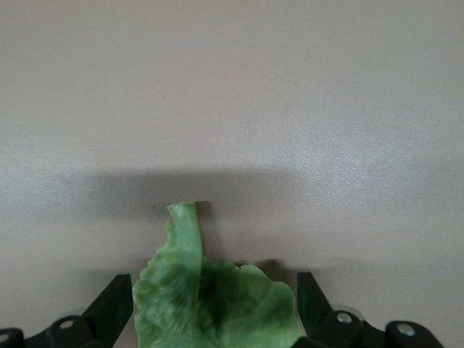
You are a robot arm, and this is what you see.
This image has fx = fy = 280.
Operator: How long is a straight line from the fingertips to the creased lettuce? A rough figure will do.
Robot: ~19 millimetres
